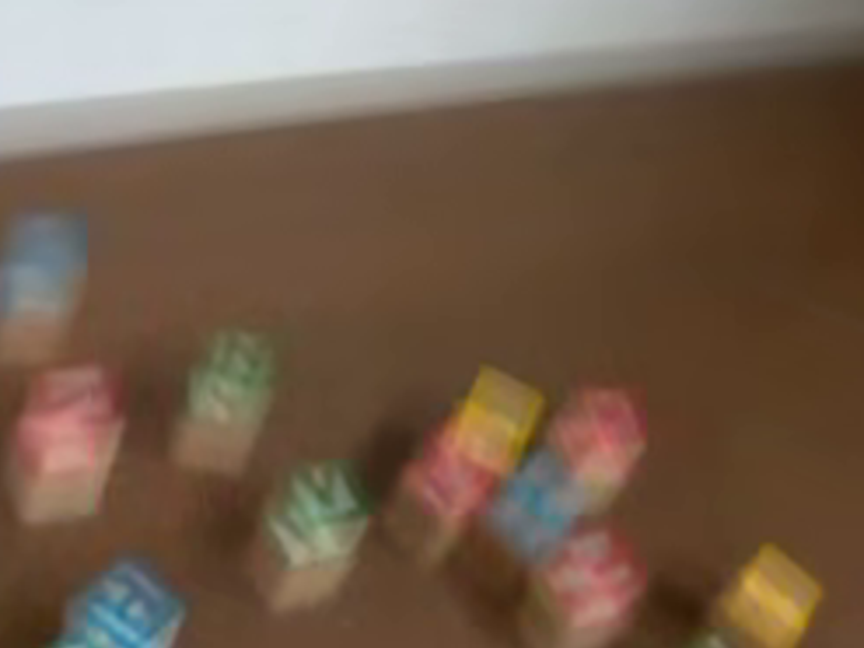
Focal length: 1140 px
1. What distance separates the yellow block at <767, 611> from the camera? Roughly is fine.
19 inches
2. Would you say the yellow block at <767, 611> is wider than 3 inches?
no
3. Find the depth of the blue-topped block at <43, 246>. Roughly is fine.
19 inches
